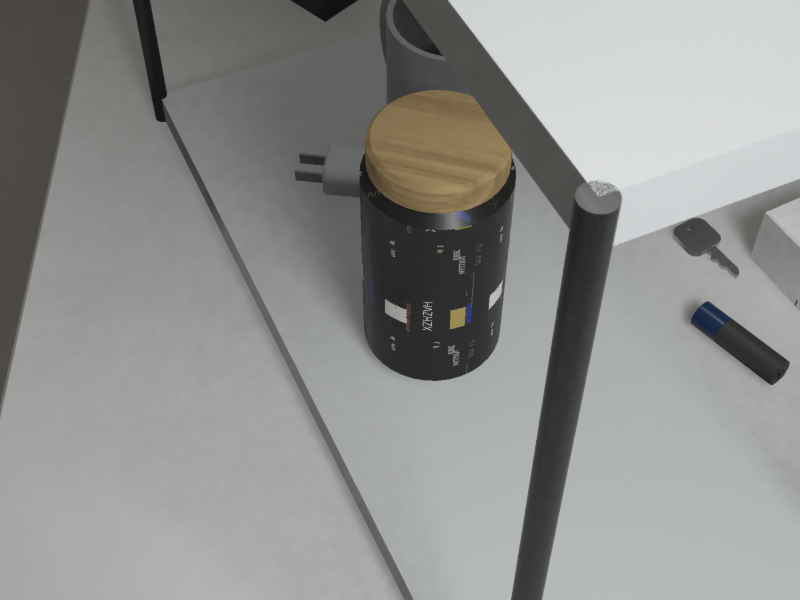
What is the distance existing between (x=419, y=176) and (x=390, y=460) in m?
0.139

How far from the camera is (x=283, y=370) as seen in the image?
622 millimetres

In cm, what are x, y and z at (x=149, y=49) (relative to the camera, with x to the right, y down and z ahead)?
(-13.5, -13.5, 69.0)

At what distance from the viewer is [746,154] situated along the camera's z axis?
25.5 centimetres

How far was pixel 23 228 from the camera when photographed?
5.591 ft

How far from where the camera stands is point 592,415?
586mm

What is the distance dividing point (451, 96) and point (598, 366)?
155 millimetres

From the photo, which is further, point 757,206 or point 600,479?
point 757,206

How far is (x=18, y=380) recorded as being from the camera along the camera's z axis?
61.8 cm

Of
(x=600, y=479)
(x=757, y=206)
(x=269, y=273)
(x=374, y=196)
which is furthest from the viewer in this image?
(x=757, y=206)

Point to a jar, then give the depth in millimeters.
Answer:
[434,234], 513 millimeters

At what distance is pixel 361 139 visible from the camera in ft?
2.295

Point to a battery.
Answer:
[740, 343]

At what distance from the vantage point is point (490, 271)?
54.5 centimetres

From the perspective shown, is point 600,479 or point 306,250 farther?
point 306,250

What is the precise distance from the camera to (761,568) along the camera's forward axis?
0.538 meters

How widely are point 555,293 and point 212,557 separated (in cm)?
20.9

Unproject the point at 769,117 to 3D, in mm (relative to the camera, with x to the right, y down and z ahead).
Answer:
(74, -37, 258)

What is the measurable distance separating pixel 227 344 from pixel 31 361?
9.5cm
